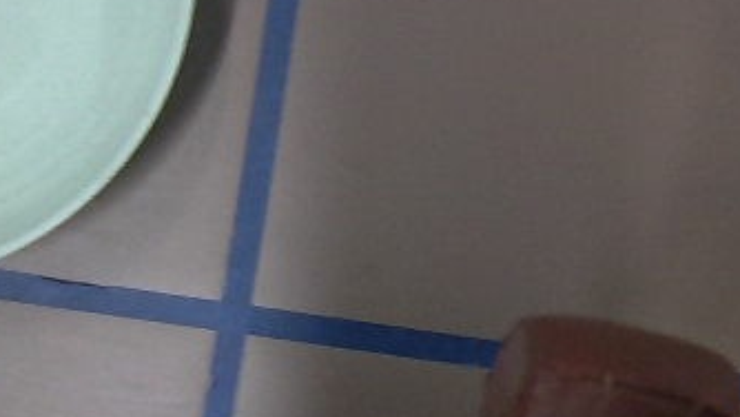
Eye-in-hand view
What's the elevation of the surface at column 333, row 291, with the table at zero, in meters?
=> Measured up from the table, the surface at column 333, row 291 is at 0.000 m.
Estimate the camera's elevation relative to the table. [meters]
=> The camera is 0.343 m above the table.
